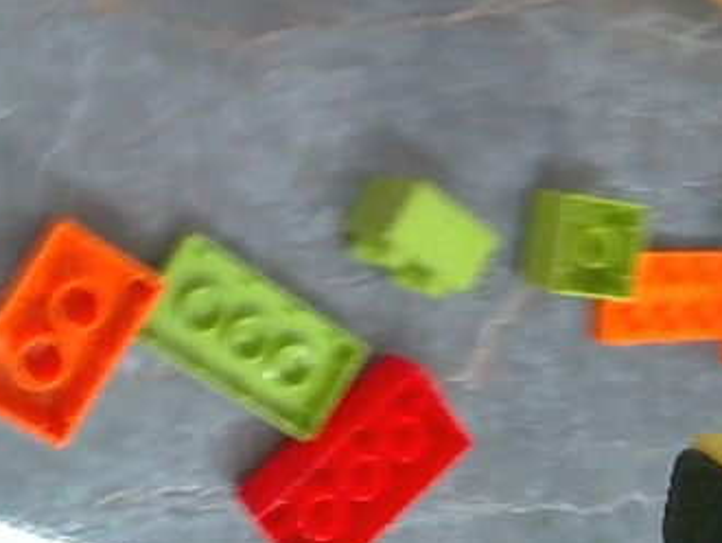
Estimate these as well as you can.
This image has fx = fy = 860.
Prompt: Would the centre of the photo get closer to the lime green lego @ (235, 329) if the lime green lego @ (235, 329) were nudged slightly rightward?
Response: yes

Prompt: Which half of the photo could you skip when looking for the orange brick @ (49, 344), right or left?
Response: right

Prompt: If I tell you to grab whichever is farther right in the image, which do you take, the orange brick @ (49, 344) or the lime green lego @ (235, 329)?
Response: the lime green lego

